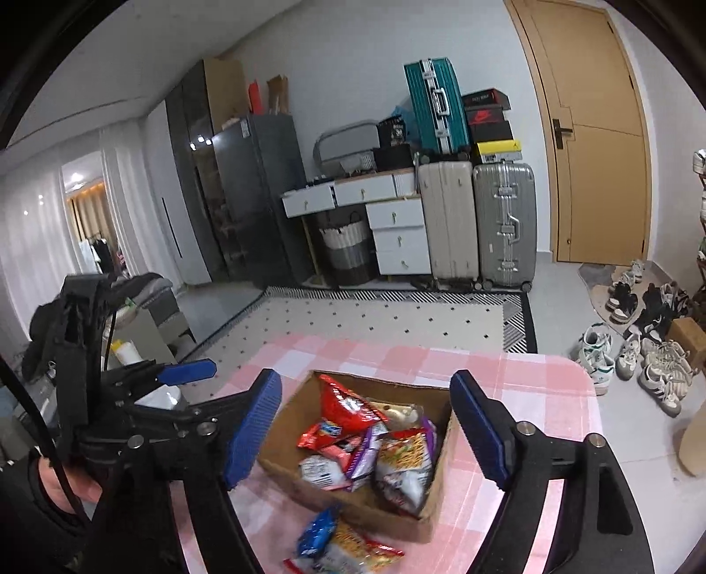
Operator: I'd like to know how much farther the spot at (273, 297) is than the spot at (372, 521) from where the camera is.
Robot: 1.93 m
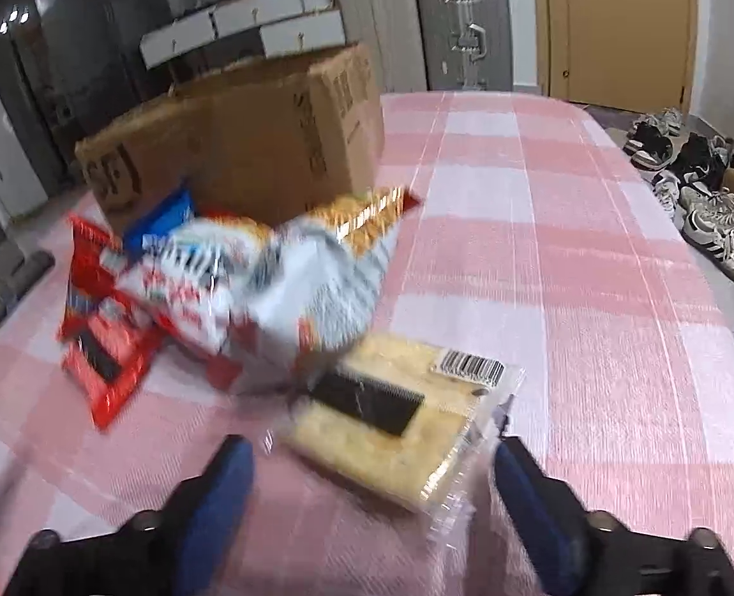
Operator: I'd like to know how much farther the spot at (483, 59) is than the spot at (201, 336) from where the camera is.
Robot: 1.14 m
